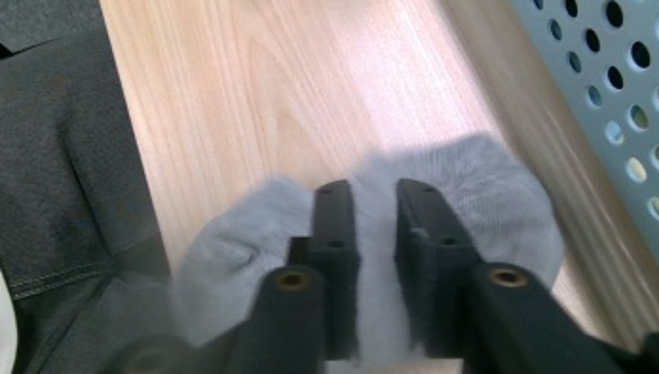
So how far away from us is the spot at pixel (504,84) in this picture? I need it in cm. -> 17.7 cm
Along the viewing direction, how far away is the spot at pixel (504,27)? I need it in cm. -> 18.2 cm
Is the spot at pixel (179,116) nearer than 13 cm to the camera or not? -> no
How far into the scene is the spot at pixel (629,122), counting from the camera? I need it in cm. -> 13.5 cm
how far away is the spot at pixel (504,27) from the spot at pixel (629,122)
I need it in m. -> 0.072 m
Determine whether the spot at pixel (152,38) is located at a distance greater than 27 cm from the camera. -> no
